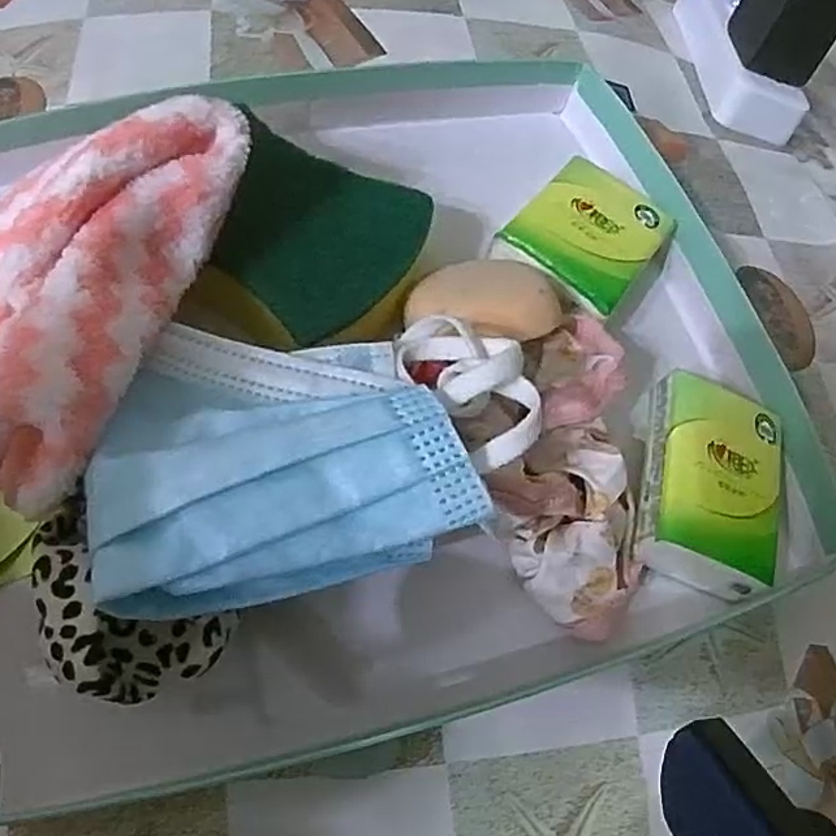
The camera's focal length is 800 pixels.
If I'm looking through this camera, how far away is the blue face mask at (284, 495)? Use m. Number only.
0.166
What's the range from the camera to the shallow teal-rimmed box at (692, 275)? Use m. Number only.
0.272
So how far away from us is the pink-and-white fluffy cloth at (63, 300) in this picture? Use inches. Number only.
6.9
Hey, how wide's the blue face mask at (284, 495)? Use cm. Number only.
8.2
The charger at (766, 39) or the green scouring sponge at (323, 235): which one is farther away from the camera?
charger
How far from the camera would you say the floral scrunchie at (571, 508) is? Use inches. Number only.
8.6
